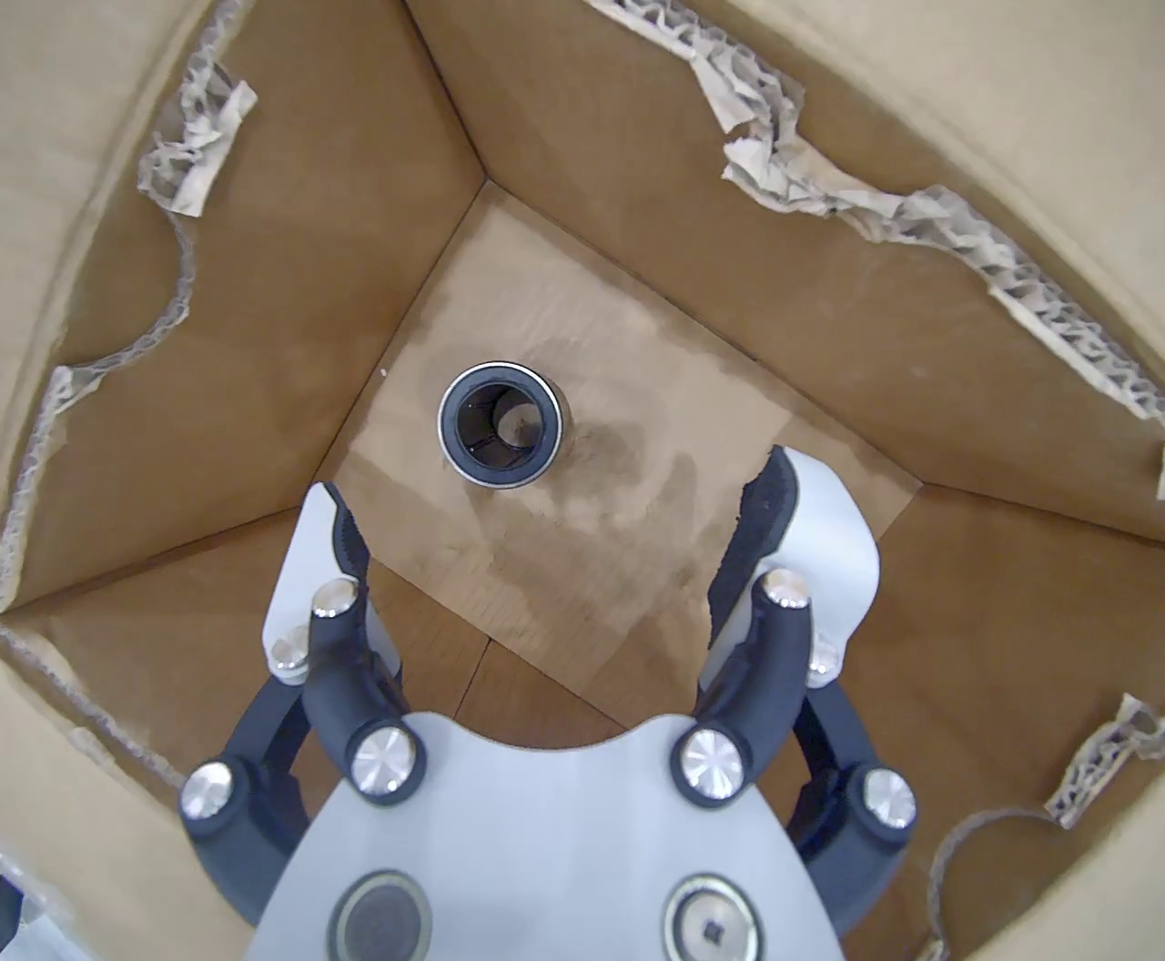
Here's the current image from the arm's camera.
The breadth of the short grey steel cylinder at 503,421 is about five centimetres.
